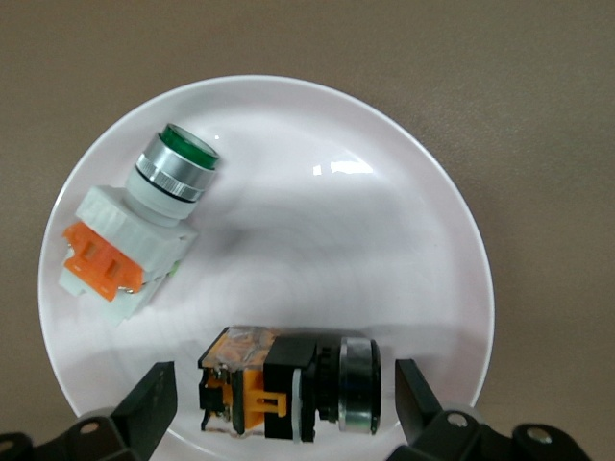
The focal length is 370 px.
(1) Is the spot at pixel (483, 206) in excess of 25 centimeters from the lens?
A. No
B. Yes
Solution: A
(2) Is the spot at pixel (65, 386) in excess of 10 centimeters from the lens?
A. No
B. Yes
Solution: B
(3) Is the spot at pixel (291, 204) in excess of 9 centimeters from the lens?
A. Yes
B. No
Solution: A
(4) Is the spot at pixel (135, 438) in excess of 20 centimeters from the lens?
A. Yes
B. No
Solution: B
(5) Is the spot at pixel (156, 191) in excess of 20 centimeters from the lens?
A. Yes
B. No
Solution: B
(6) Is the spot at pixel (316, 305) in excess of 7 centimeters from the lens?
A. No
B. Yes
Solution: B
